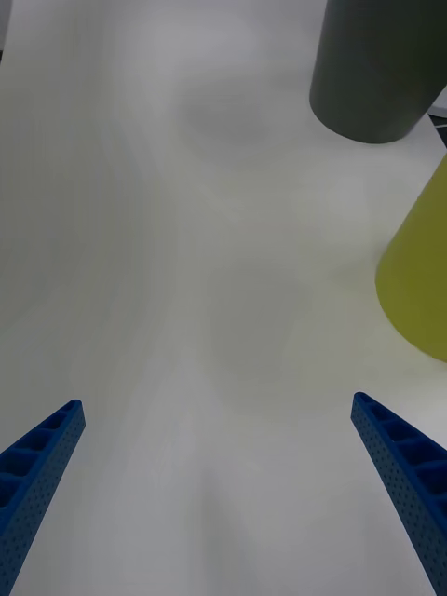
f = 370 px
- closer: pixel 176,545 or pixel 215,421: pixel 176,545
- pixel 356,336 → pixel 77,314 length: 11.0 in
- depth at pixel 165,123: 19.3 in
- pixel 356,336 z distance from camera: 14.9 in
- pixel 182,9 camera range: 24.8 in
